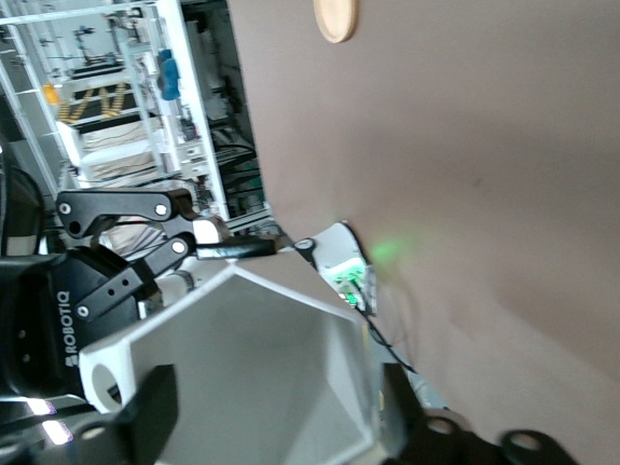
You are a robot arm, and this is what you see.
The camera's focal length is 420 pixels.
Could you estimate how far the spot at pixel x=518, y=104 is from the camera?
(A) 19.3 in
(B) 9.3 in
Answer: (A)
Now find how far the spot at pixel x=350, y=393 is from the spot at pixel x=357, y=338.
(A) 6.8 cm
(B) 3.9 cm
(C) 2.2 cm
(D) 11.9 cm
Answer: (C)
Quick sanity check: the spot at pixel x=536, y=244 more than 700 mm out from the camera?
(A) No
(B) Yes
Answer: (A)
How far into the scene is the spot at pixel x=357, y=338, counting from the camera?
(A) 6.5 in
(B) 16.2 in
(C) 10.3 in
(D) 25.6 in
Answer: (A)
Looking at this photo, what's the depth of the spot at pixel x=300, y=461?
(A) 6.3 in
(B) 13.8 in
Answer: (A)
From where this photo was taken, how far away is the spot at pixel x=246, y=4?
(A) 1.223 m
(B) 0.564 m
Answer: (A)
